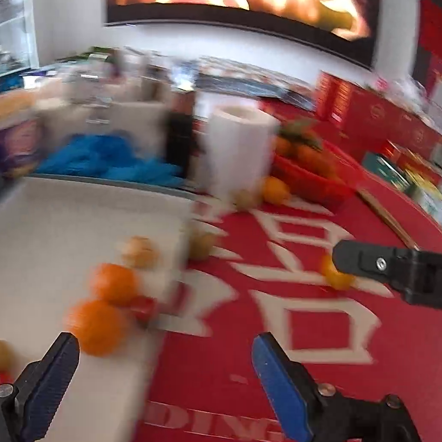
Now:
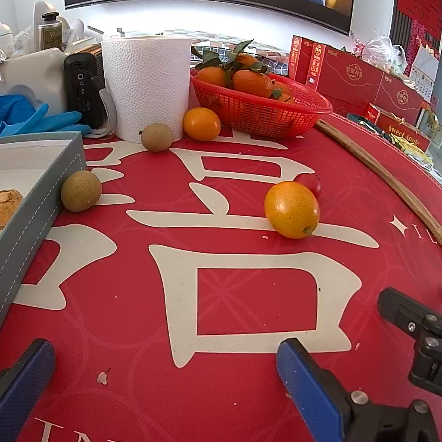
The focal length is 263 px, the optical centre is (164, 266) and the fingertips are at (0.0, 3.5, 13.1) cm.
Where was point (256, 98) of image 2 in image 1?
[318, 176]
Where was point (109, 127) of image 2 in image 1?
[201, 183]
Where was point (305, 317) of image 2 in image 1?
[347, 342]
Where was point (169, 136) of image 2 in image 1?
[251, 199]
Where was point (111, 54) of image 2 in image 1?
[221, 131]
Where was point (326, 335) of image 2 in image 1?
[359, 353]
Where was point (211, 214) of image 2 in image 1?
[288, 270]
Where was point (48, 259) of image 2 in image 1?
[185, 297]
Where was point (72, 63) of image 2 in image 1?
[176, 121]
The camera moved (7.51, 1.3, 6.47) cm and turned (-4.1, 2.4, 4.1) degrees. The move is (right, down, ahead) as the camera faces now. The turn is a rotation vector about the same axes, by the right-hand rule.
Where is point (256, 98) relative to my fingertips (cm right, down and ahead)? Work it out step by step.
Same point in image 1: (318, 176)
Lens distortion: too large to triangulate
Estimated depth ≈ 17.8 cm
Right of the camera ≈ 7.7 cm
Down from the camera ≈ -14.2 cm
From the fingertips = (right, down, depth) − fingertips = (7.7, -14.2, 17.8) − (0.0, 3.5, 13.1) = (7.7, -17.7, 4.7) cm
If I closed now, would that point be between the fingertips? no
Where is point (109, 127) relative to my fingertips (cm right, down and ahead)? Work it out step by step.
Same point in image 1: (201, 183)
Lens distortion: too large to triangulate
Estimated depth ≈ 21.5 cm
Right of the camera ≈ -5.1 cm
Down from the camera ≈ -12.9 cm
From the fingertips = (right, down, depth) − fingertips = (-5.1, -12.9, 21.5) − (0.0, 3.5, 13.1) = (-5.1, -16.4, 8.4) cm
If I closed now, would that point be between the fingertips? no
